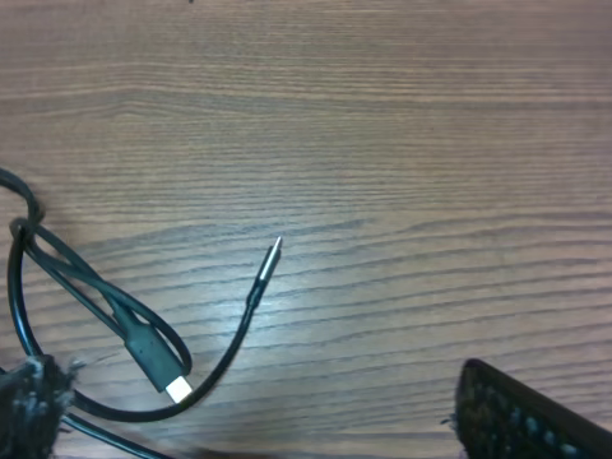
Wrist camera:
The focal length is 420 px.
1. From where this photo was taken, how far away is the surface at column 31, row 82?
~26.8cm.
2. ok so the surface at column 504, row 244 and the surface at column 335, row 372, which one is further away from the camera in this shot
The surface at column 504, row 244.
3. Is the surface at column 260, row 209 nearer to the camera than the surface at column 208, row 369, or the other way round?
The surface at column 208, row 369.
4. What is the distance between the camera and the surface at column 369, row 124?
~28.9cm.
5. How far does the surface at column 260, row 209 sit from the surface at column 69, row 332?
~13.1cm.
6. What's the depth of the surface at column 69, row 332 in this frame?
~22.1cm.
